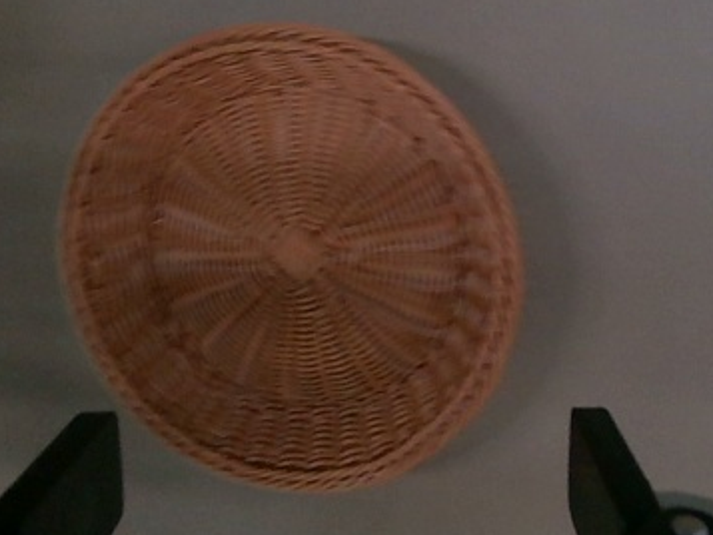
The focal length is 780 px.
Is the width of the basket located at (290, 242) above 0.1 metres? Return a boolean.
True

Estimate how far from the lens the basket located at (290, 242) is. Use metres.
0.511 metres or so.

